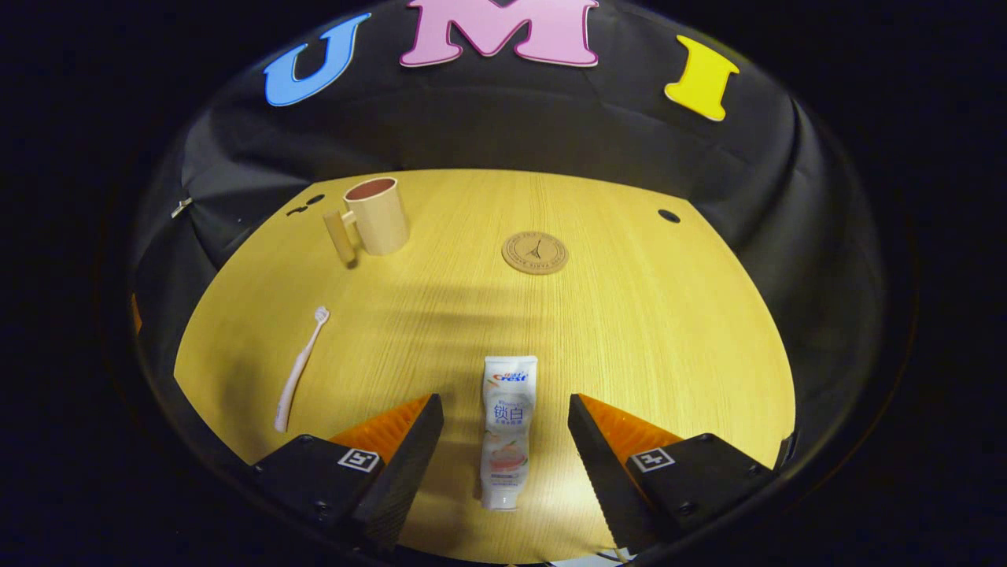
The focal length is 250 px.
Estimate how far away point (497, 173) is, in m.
0.583
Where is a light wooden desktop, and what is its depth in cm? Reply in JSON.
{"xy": [629, 331], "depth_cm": 26.7}
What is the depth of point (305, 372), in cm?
20.6
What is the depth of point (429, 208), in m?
0.452
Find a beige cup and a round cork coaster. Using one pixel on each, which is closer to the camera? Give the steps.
Beige cup: at (378, 214), depth ≈ 30.2 cm
Round cork coaster: at (535, 253), depth ≈ 36.0 cm
Depths: 30.2 < 36.0
Closer: beige cup
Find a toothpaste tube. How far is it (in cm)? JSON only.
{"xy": [506, 429], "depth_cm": 17.6}
